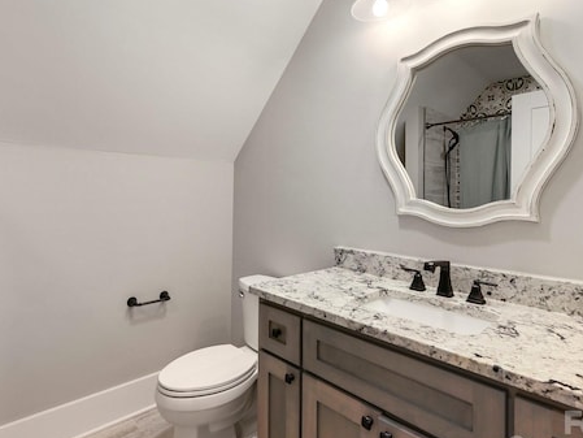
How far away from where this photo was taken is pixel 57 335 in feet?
5.90

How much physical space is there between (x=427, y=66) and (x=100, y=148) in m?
1.78

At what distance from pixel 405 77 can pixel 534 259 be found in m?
0.88

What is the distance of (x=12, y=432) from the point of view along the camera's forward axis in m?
1.66

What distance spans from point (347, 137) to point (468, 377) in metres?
1.21

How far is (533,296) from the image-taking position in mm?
1148

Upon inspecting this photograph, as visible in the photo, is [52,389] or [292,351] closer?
[292,351]

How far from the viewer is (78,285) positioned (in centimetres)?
185

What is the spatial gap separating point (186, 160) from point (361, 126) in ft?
4.08

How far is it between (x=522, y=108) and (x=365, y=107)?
65 cm

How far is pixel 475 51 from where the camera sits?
4.19ft

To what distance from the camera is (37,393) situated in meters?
1.75

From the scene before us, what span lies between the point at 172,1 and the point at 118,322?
181 centimetres

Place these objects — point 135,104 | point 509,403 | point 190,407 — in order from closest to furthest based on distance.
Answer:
1. point 509,403
2. point 190,407
3. point 135,104

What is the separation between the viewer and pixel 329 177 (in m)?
1.78

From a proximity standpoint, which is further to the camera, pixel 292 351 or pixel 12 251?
pixel 12 251

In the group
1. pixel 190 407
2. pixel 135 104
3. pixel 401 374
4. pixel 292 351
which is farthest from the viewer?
pixel 135 104

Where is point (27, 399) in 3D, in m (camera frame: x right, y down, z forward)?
(-1.39, 0.95, 1.72)

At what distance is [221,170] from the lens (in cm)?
242

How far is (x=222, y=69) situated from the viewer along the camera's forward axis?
1.85 meters

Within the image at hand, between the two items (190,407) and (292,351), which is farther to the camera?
(190,407)

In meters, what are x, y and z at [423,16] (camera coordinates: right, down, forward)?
(0.57, -0.88, 1.40)

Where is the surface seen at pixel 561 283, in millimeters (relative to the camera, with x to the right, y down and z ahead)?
(883, 211, 1103)
